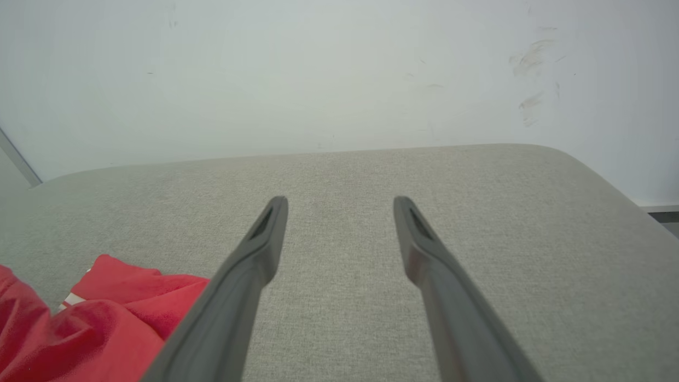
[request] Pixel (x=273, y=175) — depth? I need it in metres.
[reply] 0.442
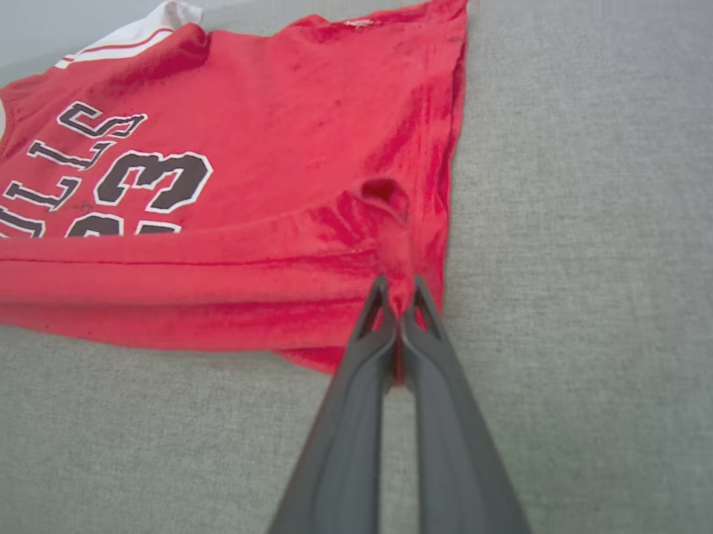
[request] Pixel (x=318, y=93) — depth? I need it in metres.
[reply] 0.235
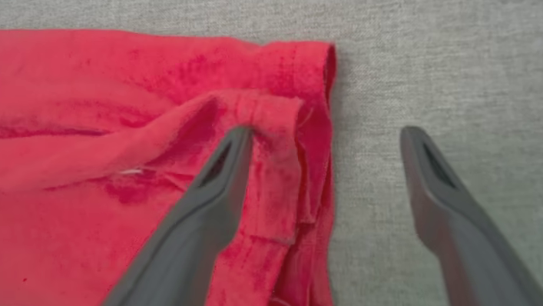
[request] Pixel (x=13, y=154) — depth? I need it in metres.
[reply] 0.185
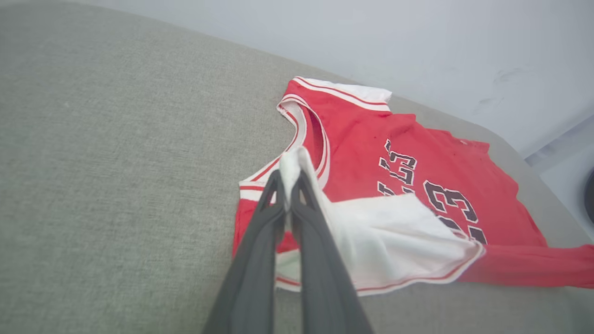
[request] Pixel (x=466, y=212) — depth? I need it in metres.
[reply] 0.293
